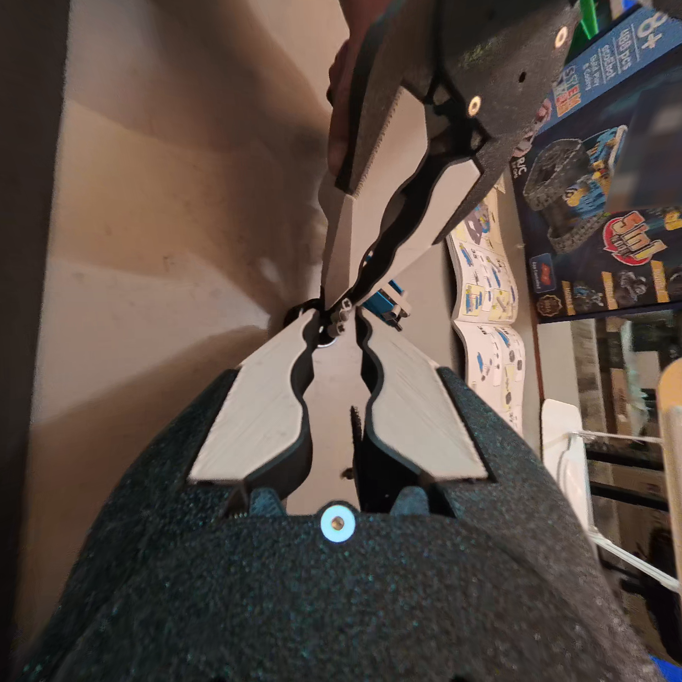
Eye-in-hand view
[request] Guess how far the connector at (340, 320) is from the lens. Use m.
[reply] Around 0.159 m.
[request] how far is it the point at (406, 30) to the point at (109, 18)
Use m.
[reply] Around 0.153 m.
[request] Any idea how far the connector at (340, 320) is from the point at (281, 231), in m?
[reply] Around 0.076 m.
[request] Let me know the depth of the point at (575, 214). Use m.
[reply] Around 0.371 m.
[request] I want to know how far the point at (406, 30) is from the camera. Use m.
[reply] Around 0.095 m.
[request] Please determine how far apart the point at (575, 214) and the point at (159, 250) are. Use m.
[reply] Around 0.472 m.
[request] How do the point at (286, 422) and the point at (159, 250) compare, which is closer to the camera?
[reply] The point at (286, 422).
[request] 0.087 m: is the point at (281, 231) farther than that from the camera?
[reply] Yep.
